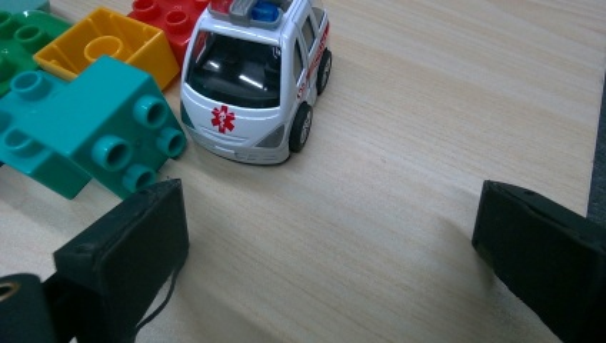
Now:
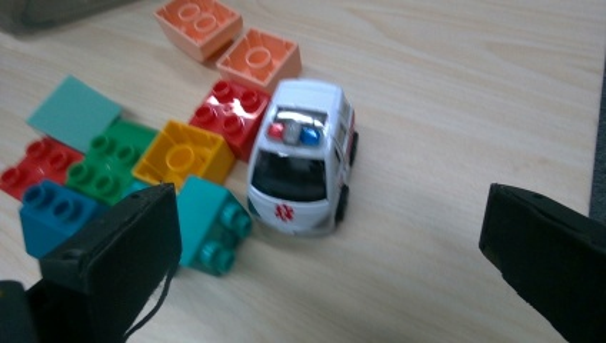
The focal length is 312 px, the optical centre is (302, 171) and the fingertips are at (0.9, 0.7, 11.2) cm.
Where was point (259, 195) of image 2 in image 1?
[194, 95]
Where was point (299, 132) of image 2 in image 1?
[252, 2]
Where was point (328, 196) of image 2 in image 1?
[281, 102]
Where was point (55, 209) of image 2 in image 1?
out of view
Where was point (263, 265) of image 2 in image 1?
[192, 193]
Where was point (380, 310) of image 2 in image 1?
[333, 259]
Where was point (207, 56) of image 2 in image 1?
out of view
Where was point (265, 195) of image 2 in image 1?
[201, 95]
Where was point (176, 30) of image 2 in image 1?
out of view
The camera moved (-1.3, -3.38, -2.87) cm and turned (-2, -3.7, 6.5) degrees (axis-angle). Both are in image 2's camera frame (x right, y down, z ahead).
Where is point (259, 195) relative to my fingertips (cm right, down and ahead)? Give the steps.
Same point in image 1: (194, 95)
Lens distortion: small
Without the rotation = (194, 95) rotated by (2, 3.7, -6.5) degrees = (207, 97)
Shift in y = 97 - 195 = -98 px
Pixels from centre = 97 - 171 = -74 px
Depth = (focal length * move down - pixels from centre * move ahead) / shift = (312 * (-3.38) - (-74) * (-2.87)) / (-98) = (-1054.56 - 212.38) / (-98) = -1266.94 / (-98) = 12.9 cm
Right of the camera = (x - centre x) * depth / focal length = (259 - 302) * 12.9 / 312 = -1.8 cm
Down from the camera = (y - centre y) * depth / focal length = (195 - 171) * 12.9 / 312 = 1.0 cm
From the fingertips = (right, down, depth) - fingertips = (-1.8, 1.0, 12.9) - (0.9, 0.7, 11.2) = (-2.7, 0.3, 1.7) cm
If I closed now, would that point be between the fingertips? maybe
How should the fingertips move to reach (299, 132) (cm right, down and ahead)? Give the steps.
Same point in image 1: (252, 2)
Lens distortion: small
Without the rotation = (252, 2) rotated by (2, 3.7, -6.5) degrees = (252, -5)
Shift in y = -5 - 132 = -137 px
Pixels from centre = -5 - 171 = -176 px
Depth = (focal length * move down - pixels from centre * move ahead) / shift = (312 * (-3.38) - (-176) * (-2.87)) / (-137) = (-1054.56 - 505.12) / (-137) = -1559.68 / (-137) = 11.4 cm
Right of the camera = (x - centre x) * depth / focal length = (299 - 302) * 11.4 / 312 = -0.1 cm
Down from the camera = (y - centre y) * depth / focal length = (132 - 171) * 11.4 / 312 = -1.4 cm
From the fingertips = (right, down, depth) - fingertips = (-0.1, -1.4, 11.4) - (0.9, 0.7, 11.2) = (-1.0, -2.1, 0.2) cm
If I closed now, would that point be between the fingertips? no
